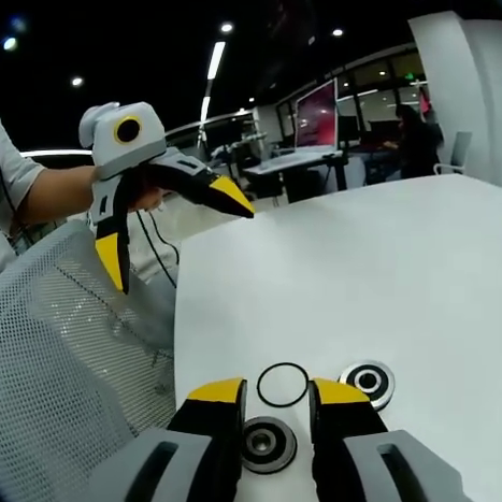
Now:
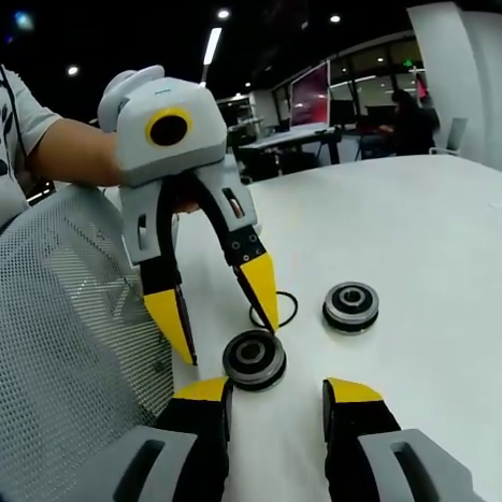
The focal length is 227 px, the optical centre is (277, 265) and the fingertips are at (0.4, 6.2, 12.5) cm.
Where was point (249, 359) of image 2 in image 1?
[261, 451]
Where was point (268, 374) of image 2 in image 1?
[280, 465]
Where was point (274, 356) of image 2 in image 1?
[285, 448]
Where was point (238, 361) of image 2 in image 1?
[249, 452]
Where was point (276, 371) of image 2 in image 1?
[287, 461]
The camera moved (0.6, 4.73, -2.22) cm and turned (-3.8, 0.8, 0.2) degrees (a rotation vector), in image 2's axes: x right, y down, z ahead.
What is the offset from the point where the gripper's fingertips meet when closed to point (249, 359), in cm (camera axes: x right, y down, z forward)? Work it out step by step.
Match in image 1: (261, 451)
Lens distortion: too large to triangulate
Estimated depth: about 13.6 cm
Right of the camera: about -1.8 cm
Down from the camera: about 6.0 cm
From the fingertips = (right, down, depth) - fingertips = (-1.8, 6.0, 13.6) - (0.4, 6.2, 12.5) = (-2.2, -0.2, 1.1) cm
Would closing now pinch that exact spot? maybe
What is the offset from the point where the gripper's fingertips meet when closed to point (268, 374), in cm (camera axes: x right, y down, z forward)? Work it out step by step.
Match in image 1: (280, 465)
Lens distortion: too large to triangulate
Estimated depth: about 12.9 cm
Right of the camera: about -0.6 cm
Down from the camera: about 6.8 cm
From the fingertips = (right, down, depth) - fingertips = (-0.6, 6.8, 12.9) - (0.4, 6.2, 12.5) = (-1.0, 0.6, 0.4) cm
Would closing now pinch that exact spot? yes
